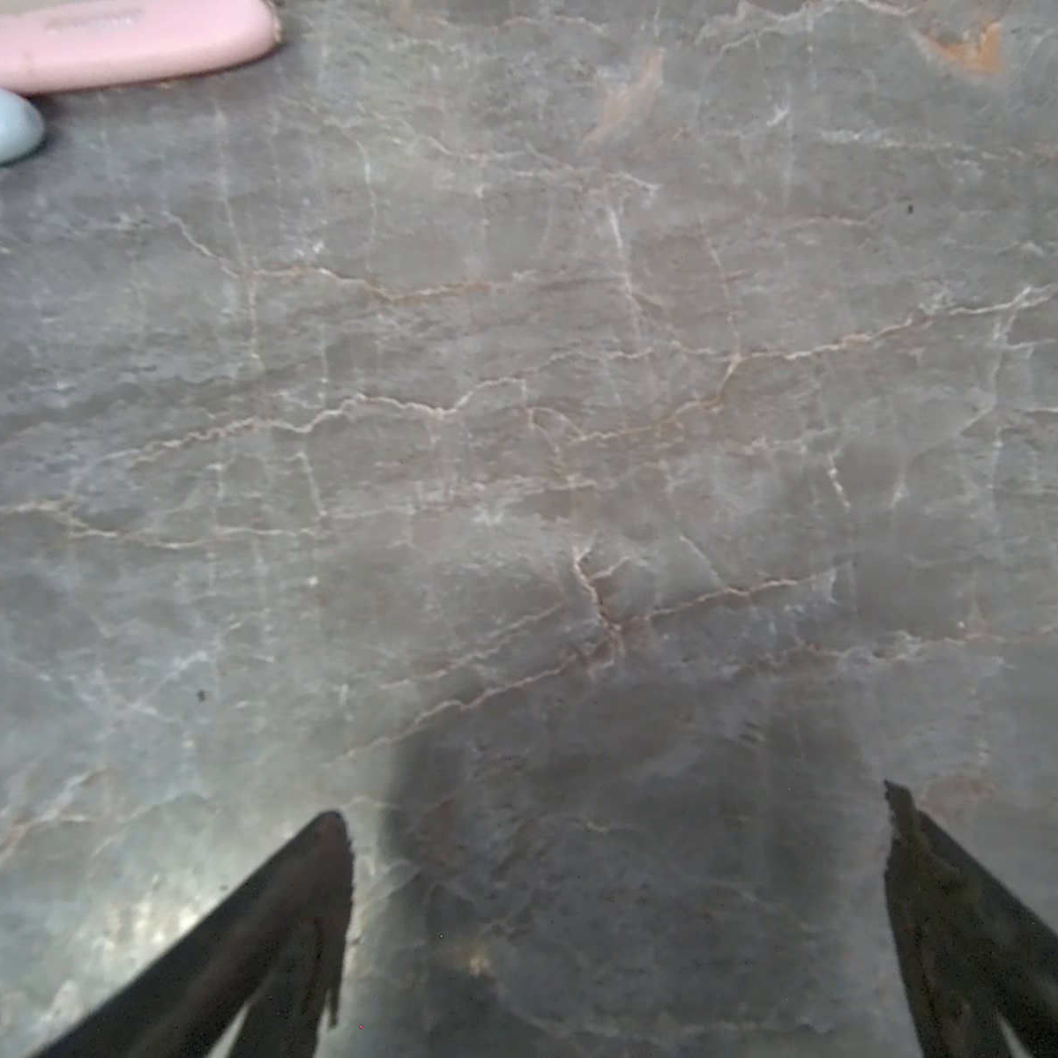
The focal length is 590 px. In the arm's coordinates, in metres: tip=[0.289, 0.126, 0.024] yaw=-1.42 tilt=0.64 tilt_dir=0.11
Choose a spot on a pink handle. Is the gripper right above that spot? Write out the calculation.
Pink handle: at (40, 50)
Where the gripper would land: (616, 825)
Gap right in the image ≈ -0.115 m
Gap up in the image ≈ 0.137 m
Image right, in the arm's axes = (cos(yaw), sin(yaw)) = (cos(-1.42), sin(-1.42)) = (0.150, -0.989)
Image up, in the arm's axes = (-sin(yaw), cos(yaw)) = (0.989, 0.150)
Move = gap right * image right + gap up * image up = -0.115 * (0.150, -0.989) + 0.137 * (0.989, 0.150) = (0.118, 0.134) m
Goal = tip + move = (0.289, 0.126) + (0.118, 0.134) = (0.407, 0.260) m
Length of the move = sqrt(0.118^2 + 0.134^2) = 0.179 m
Lined up (within 0.02 m)? 0.179 >= 0.02, so no
